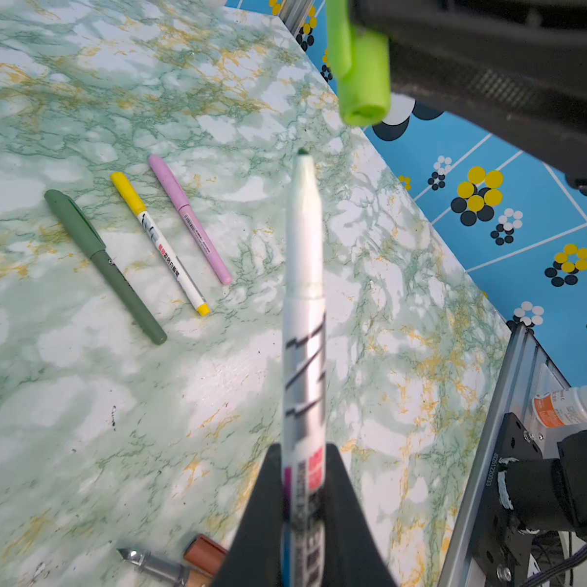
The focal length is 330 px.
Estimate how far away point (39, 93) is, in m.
0.29
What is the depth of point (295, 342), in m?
0.07
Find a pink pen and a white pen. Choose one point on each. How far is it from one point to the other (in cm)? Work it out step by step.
Pink pen: pixel (174, 190), depth ≈ 31.1 cm
White pen: pixel (119, 178), depth ≈ 28.5 cm
Gap in the image plane ≈ 3.9 cm
Depth gap = 31.1 - 28.5 = 2.6 cm
Distance = √(gap in the image plane² + depth gap²) = √(3.9² + 2.6²) = 4.7 cm
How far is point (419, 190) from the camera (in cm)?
64.2
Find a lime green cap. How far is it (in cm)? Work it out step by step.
Location: (356, 45)
Edges: (330, 63), (388, 60)
Apparent span = √((388 - 330)² + (63 - 60)²) = 58 px
Actual span ≈ 1.2 cm
Depth = focal length · actual span / apparent span = 330 · 1.2 / 58 = 6.8 cm
